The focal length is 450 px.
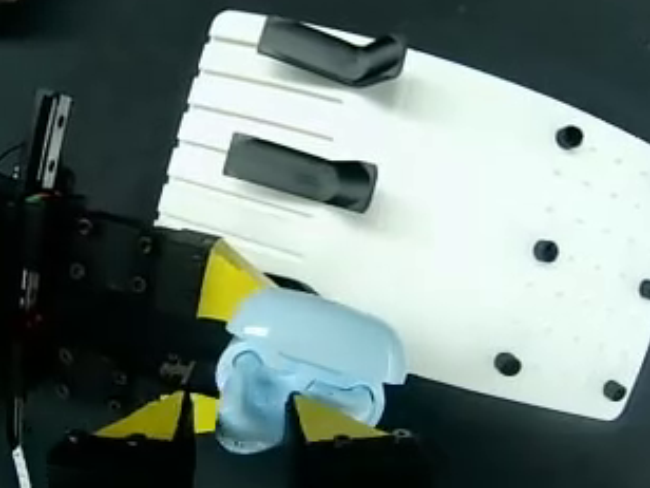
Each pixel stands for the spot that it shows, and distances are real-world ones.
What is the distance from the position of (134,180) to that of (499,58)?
0.216 meters

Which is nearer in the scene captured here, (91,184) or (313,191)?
(313,191)

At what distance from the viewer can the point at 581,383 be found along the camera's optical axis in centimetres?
21.7

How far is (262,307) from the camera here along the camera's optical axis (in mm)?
108

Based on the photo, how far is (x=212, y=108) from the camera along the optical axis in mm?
220

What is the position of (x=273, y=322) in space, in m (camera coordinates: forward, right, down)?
(0.106, -0.012, 0.019)

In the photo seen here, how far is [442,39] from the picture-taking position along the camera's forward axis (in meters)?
0.220

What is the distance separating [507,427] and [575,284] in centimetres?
8.8

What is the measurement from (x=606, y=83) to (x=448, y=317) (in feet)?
0.554

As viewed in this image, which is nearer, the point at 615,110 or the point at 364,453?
the point at 364,453

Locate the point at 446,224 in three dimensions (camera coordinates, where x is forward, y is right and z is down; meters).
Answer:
(0.216, 0.061, -0.009)

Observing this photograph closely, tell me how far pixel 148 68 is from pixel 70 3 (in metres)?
0.088

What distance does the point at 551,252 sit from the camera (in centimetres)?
20.5

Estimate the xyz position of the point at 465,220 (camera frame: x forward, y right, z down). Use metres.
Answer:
(0.216, 0.071, -0.011)

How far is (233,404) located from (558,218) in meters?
0.187

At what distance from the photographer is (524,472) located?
0.231 metres

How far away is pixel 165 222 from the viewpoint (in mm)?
225

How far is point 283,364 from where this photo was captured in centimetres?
12.0

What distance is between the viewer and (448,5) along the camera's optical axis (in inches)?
8.59

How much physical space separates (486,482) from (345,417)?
0.198 meters

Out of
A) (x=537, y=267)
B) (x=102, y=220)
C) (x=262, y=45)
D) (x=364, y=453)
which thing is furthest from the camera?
(x=537, y=267)

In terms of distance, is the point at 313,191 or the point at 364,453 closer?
the point at 364,453

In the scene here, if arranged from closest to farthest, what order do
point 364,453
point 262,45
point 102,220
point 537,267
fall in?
point 364,453, point 102,220, point 262,45, point 537,267
